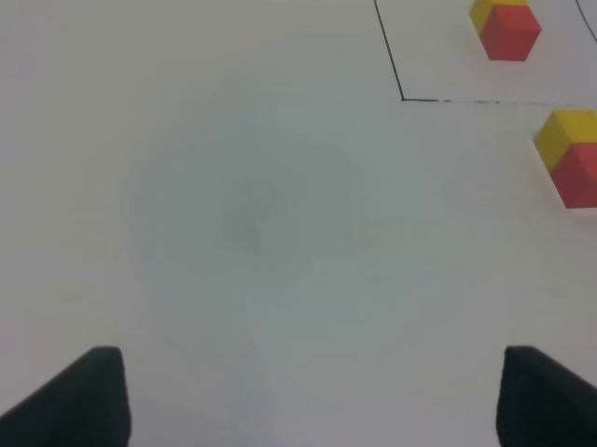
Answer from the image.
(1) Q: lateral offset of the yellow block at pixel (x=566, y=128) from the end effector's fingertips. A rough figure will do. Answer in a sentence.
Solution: Compared with the fingertips, the yellow block at pixel (x=566, y=128) sits off to the side by 22 centimeters right.
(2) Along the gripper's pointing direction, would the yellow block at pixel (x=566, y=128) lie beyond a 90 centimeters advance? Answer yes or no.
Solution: no
